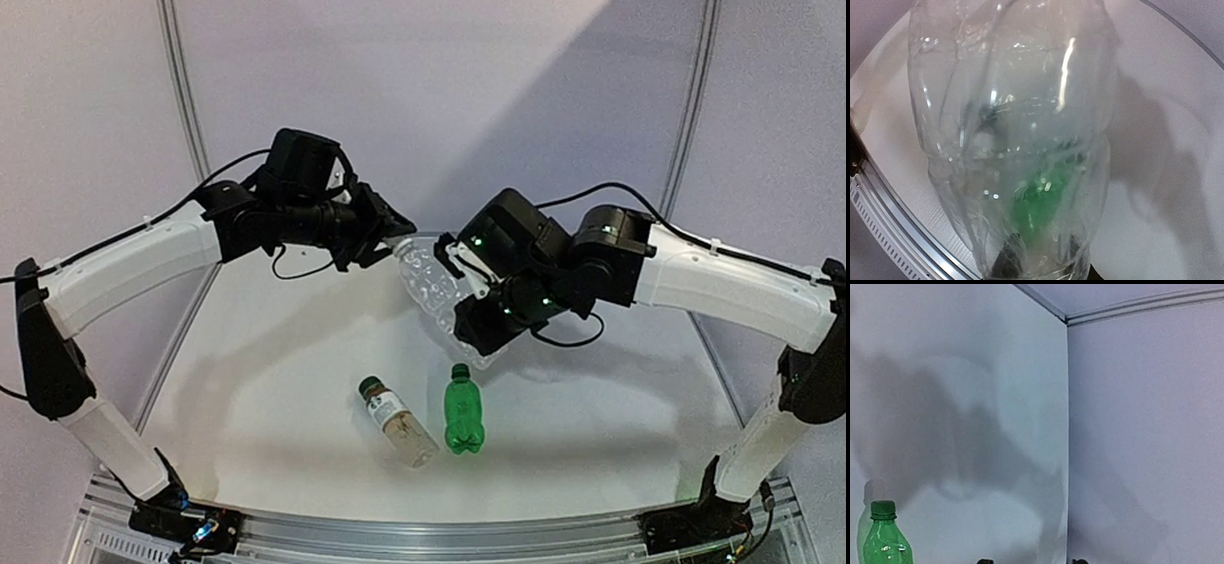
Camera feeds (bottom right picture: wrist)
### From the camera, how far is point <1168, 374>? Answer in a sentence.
The estimated depth of point <1168, 374> from the camera is 27.0 inches.

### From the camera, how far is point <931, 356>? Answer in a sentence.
The estimated depth of point <931, 356> from the camera is 16.0 inches.

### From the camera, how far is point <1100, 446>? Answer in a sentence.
The estimated depth of point <1100, 446> from the camera is 30.2 inches.

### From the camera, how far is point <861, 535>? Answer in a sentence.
The estimated depth of point <861, 535> from the camera is 11.6 inches.

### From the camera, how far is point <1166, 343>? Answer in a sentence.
The estimated depth of point <1166, 343> from the camera is 27.4 inches.

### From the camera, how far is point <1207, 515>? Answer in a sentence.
The estimated depth of point <1207, 515> from the camera is 23.5 inches.

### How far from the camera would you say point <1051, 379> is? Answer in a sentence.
The camera's distance to point <1051, 379> comes out to 27.6 inches.

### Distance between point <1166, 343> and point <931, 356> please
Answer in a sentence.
A string stretched from point <1166, 343> to point <931, 356> would measure 23.0 inches.

